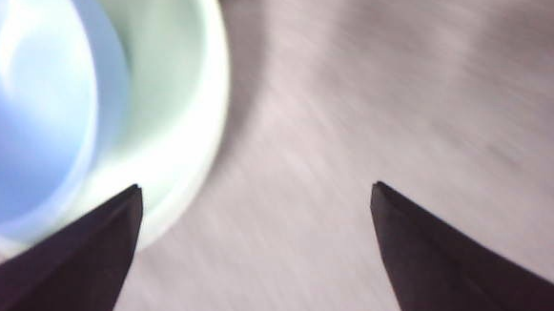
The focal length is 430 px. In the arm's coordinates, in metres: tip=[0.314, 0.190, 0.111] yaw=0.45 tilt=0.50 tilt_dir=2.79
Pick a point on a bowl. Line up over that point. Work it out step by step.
Bowl: pixel (37, 73)
Going straight down, the gripper lands at: (316, 156)
Error right in the picture ≈ -0.144 m
Error up in the picture ≈ 0.036 m
Picture right, in the arm's axes = (cos(yaw), sin(yaw)) = (cos(0.45), sin(0.45)) = (0.900, 0.435)
Picture up, in the arm's axes = (-sin(yaw), cos(yaw)) = (-0.435, 0.900)
Move = error right × picture right + error up × picture up = -0.144 × (0.900, 0.435) + 0.036 × (-0.435, 0.900) = (-0.145, -0.030) m
New position = tip + move = (0.314, 0.190) + (-0.145, -0.030) = (0.169, 0.160) m
Length of the move = √((-0.145)² + (-0.030)²) = 0.148 m
Already lined up (within 0.02 m)? 0.148 ≥ 0.02, so no
